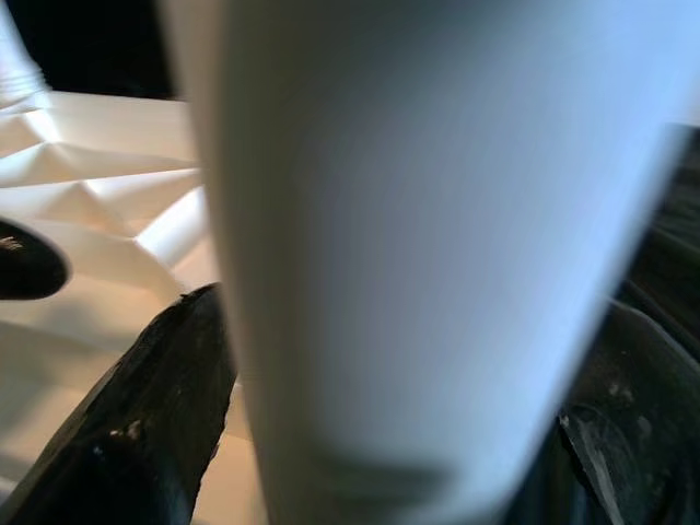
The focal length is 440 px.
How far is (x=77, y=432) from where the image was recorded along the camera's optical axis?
0.185ft

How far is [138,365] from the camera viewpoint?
0.064 metres

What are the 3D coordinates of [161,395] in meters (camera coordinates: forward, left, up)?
(0.063, 0.027, -0.020)

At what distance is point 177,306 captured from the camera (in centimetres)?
7.8

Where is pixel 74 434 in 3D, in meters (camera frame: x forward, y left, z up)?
(0.056, 0.035, -0.022)

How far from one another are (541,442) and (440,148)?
0.146ft

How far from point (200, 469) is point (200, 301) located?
0.090 feet

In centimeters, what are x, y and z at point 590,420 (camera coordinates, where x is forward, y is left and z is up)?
(6.1, -3.3, -2.3)

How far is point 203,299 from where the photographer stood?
7.9 cm

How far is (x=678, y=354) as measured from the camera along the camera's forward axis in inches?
2.38

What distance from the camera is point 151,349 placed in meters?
0.067

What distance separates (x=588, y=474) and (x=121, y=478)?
2.43 inches

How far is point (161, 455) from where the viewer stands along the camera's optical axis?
0.201 ft

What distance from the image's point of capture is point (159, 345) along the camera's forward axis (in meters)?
0.068

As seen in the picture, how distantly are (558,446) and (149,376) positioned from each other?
2.30 inches

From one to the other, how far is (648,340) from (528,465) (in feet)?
0.078

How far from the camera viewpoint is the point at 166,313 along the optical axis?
7.7 cm

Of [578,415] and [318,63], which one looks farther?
[578,415]

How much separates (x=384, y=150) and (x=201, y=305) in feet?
0.160

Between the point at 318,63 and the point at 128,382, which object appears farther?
the point at 128,382

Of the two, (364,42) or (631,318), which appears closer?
(364,42)
